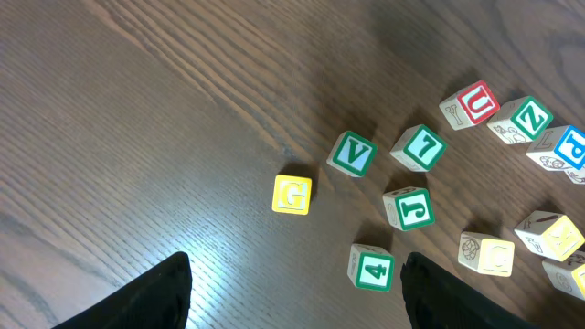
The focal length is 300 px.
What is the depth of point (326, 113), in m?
0.279
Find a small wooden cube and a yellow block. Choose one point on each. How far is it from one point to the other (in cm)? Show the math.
Small wooden cube: pixel (370, 266), depth ≈ 24.6 cm
Yellow block: pixel (496, 251), depth ≈ 25.1 cm
Gap in the image plane ≈ 11.0 cm
Depth gap = 25.1 − 24.6 = 0.5 cm
Total distance = √(gap in the image plane² + depth gap²) = √(11.0² + 0.5²) = 11.0 cm
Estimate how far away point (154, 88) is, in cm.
27.1
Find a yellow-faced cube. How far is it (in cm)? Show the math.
Location: (291, 197)
Opposite edges: (273, 192), (310, 197)
Span in the image = √((310 − 273)² + (197 − 192)²) = 37 px
Actual span ≈ 3.0 cm
Distance = focal length × actual span ÷ span in the image = 300 × 3.0 ÷ 37 = 24.3 cm
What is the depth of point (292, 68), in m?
0.278
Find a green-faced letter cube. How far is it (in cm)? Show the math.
Location: (407, 201)
Opposite edges: (404, 189), (413, 229)
Span in the image = √((413 − 404)² + (229 − 189)²) = 41 px
Actual span ≈ 3.4 cm
Distance = focal length × actual span ÷ span in the image = 300 × 3.4 ÷ 41 = 24.9 cm
